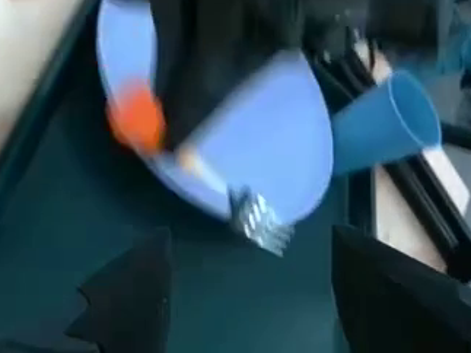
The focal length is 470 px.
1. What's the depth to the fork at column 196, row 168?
37.2 centimetres
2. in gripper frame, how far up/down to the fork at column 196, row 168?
down by 7.4 centimetres
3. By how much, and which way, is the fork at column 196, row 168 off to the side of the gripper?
left by 2.0 centimetres
